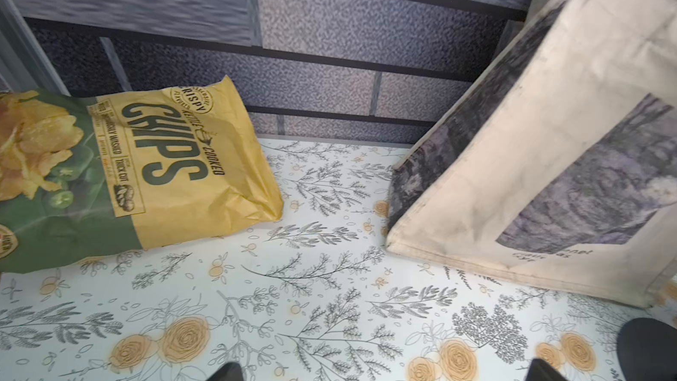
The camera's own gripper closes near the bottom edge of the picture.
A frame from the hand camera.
**Question:** State the lateral offset of the yellow bag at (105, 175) with respect to the gripper tips.
**Answer:** 10 in left, roughly.

**Question:** How far does the hand have to reach forward to get level with the yellow bag?
**Answer:** About 7 in along the axis.

